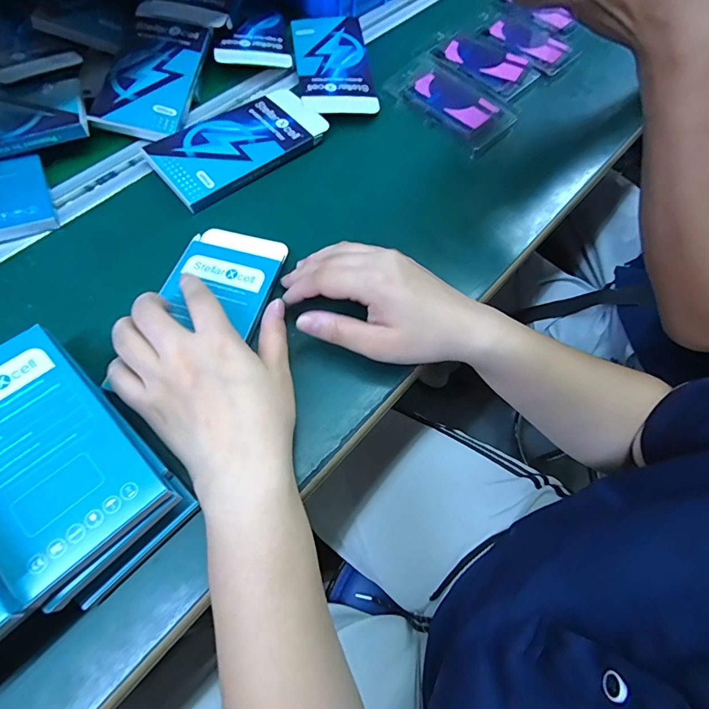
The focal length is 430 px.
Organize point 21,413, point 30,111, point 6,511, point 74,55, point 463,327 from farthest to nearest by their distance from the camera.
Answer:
point 74,55 → point 30,111 → point 463,327 → point 21,413 → point 6,511

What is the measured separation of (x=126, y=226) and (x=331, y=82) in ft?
0.825

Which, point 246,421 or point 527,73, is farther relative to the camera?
point 527,73

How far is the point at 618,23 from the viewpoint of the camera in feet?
0.953

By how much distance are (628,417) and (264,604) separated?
0.297 m

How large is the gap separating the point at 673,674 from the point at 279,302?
29.3cm

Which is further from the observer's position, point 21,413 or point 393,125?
point 393,125

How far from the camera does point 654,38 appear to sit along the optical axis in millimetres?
281

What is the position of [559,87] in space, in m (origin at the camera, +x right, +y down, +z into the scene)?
(0.232, -0.302, 0.485)

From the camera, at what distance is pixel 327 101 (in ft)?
1.390

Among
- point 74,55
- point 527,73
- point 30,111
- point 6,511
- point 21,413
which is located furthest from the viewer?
point 527,73

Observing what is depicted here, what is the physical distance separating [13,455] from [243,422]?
120 mm

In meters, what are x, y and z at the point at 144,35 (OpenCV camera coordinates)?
(-0.207, -0.312, 0.421)

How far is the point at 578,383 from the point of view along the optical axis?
12.84 inches

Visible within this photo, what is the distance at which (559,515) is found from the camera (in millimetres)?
302

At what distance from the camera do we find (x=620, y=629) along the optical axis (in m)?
0.214

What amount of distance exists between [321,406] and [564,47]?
1.611 ft

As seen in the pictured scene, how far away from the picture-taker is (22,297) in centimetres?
32.7

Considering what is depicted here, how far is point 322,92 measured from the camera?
0.430 metres

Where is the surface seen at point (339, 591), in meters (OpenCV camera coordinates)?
(-0.019, 0.304, 0.544)

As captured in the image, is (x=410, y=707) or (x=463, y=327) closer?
(x=463, y=327)

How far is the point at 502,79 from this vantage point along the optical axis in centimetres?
46.5

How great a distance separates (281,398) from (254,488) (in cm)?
5.9
